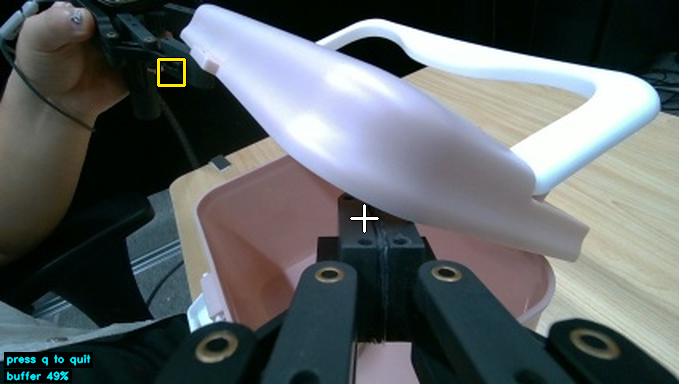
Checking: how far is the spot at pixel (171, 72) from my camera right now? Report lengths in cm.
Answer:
Maybe 24.1 centimeters.
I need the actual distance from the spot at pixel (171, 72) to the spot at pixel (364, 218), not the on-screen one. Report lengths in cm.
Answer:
21.3 centimeters or so.
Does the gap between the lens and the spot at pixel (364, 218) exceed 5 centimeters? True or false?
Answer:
True
